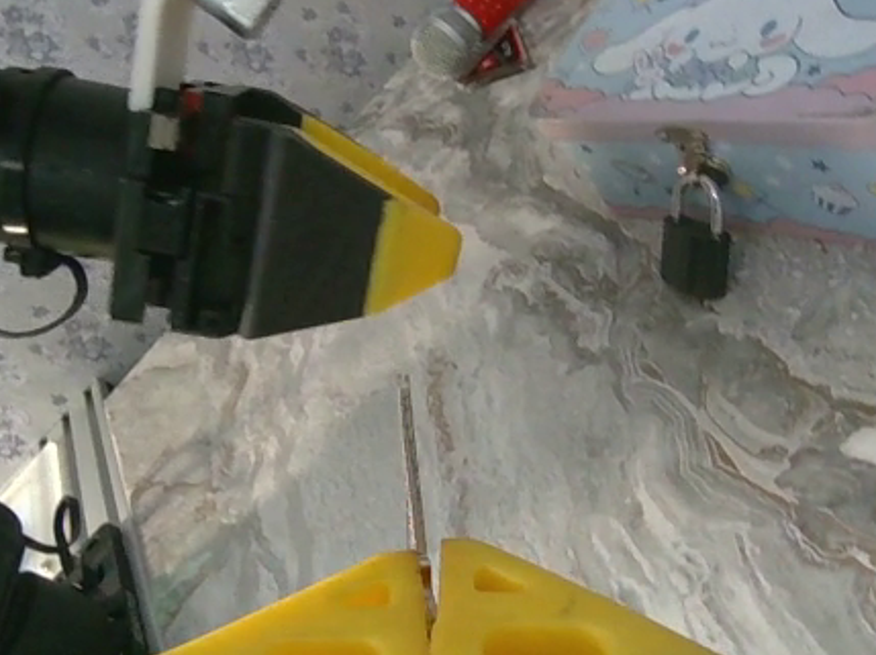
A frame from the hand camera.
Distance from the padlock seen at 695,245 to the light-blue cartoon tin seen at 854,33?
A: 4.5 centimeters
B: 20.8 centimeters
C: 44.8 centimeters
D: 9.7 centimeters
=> D
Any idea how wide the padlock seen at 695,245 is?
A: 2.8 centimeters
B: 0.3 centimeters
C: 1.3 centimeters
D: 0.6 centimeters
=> A
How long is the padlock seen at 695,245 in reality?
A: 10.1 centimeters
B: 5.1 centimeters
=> B
